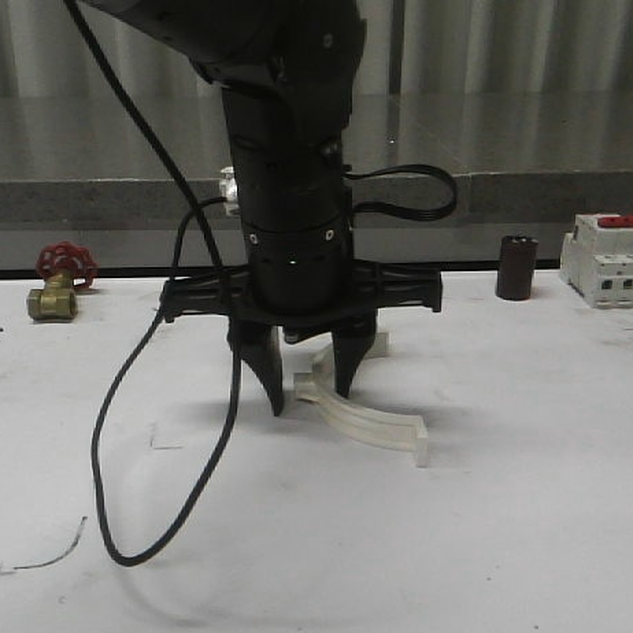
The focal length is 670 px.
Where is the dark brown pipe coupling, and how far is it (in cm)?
(518, 254), 57.4 cm
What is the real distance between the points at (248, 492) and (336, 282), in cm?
12.3
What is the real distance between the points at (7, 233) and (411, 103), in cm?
80.3
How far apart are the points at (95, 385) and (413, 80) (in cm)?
94.0
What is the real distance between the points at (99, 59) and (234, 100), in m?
1.098
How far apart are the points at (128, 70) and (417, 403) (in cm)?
98.7
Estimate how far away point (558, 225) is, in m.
0.652
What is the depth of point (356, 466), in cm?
38.5
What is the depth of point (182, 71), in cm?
127.3
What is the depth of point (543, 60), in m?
1.199
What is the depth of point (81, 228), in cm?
64.3
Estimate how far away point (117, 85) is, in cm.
125.3
